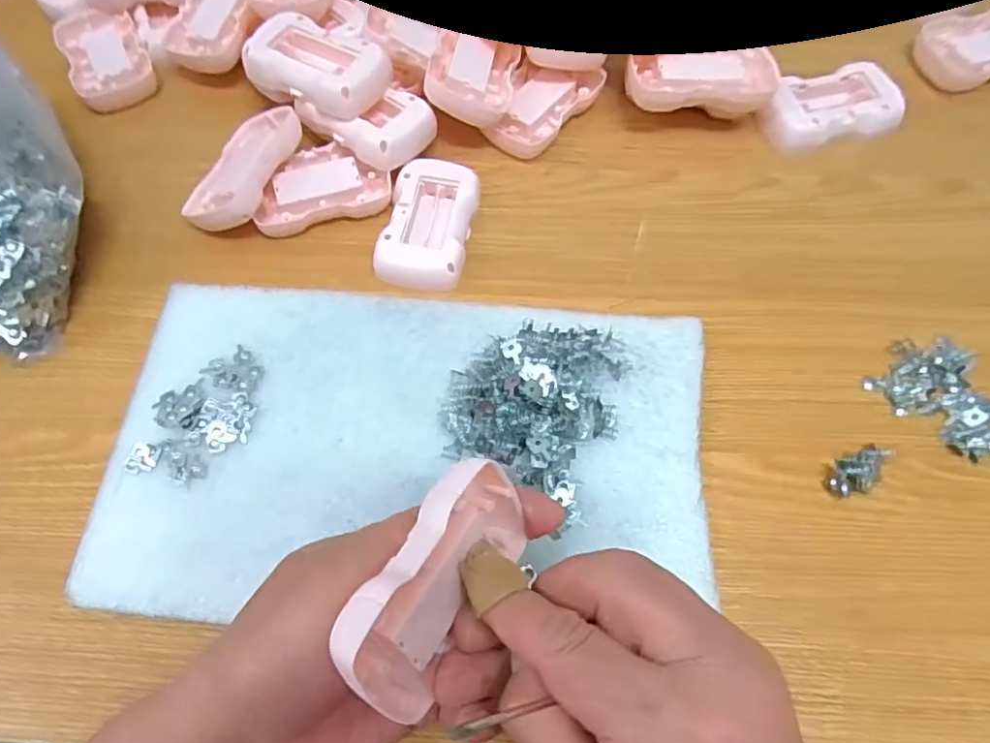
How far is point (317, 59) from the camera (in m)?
0.35
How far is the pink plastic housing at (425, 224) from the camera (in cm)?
35.4
